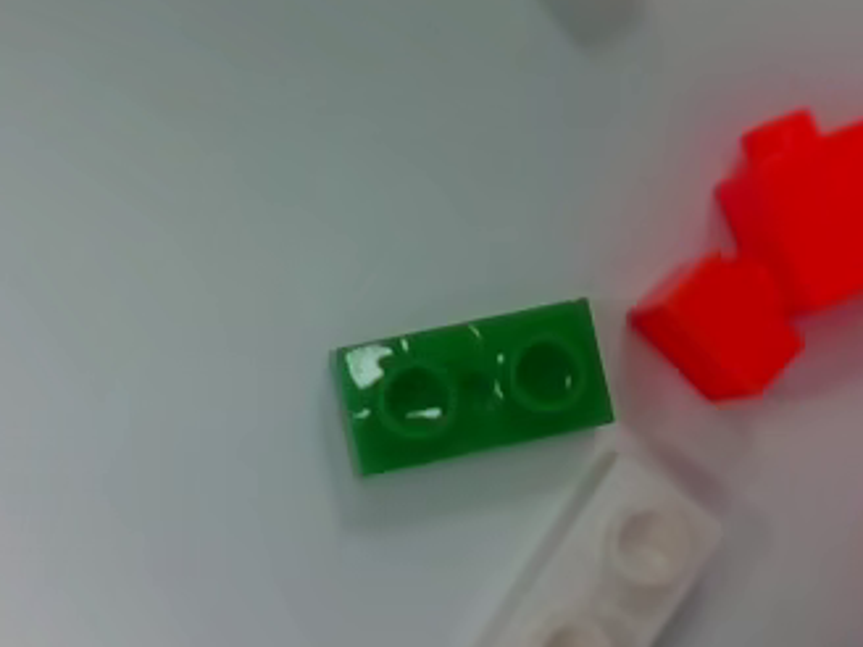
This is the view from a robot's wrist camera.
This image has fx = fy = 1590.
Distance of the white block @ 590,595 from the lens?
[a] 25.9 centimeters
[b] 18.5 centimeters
[b]

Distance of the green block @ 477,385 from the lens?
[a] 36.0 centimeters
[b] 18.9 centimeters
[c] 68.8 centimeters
[b]

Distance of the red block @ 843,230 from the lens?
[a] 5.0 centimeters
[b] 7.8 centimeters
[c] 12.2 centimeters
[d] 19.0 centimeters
[d]

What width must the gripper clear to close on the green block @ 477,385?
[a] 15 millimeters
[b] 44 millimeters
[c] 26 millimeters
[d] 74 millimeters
[a]

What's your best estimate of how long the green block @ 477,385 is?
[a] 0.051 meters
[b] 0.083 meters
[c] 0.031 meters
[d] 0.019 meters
[c]

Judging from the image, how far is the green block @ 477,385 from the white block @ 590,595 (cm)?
2.7 centimeters

